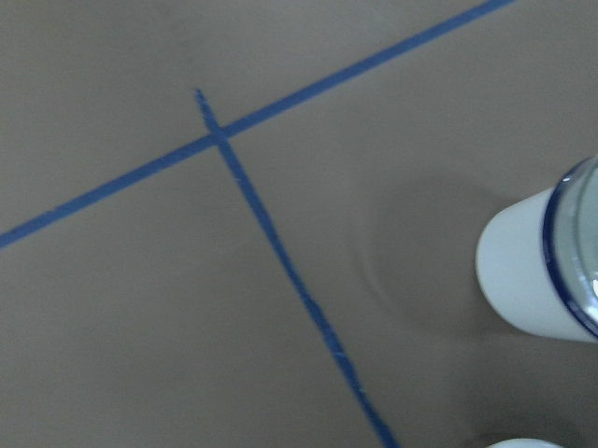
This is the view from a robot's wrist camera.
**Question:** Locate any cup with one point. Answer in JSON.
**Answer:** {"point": [528, 274]}

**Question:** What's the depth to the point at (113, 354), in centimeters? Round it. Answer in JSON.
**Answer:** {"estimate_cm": 30}

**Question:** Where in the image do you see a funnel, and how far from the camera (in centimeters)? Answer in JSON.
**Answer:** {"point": null, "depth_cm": null}

